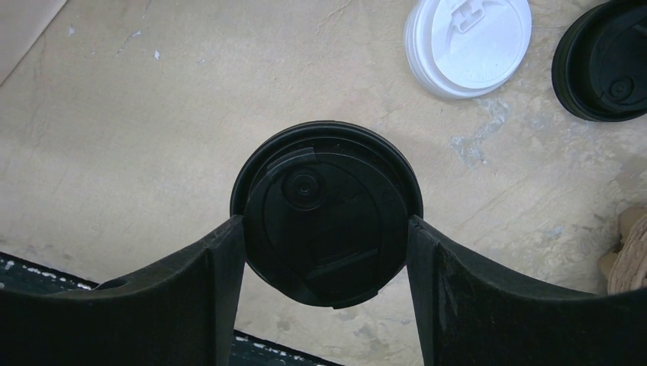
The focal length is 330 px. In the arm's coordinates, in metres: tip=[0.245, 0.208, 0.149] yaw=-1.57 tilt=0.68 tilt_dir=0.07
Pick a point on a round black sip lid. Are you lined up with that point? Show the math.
Round black sip lid: at (326, 198)
Where the gripper would land, going straight down: (326, 222)
Gap right in the image ≈ 0.001 m
Gap up in the image ≈ 0.013 m
Image right, in the arm's axes = (cos(yaw), sin(yaw)) = (cos(-1.57), sin(-1.57)) = (0.001, -1.000)
Image up, in the arm's axes = (-sin(yaw), cos(yaw)) = (1.000, 0.001)
Move = gap right · image right + gap up · image up = 0.001 · (0.001, -1.000) + 0.013 · (1.000, 0.001) = (0.013, -0.001) m
Goal = tip + move = (0.245, 0.208) + (0.013, -0.001) = (0.258, 0.207) m
Distance to move = √(0.013² + (-0.001)²) = 0.013 m
Lined up (within 0.02 m)? 0.013 < 0.02, so yes
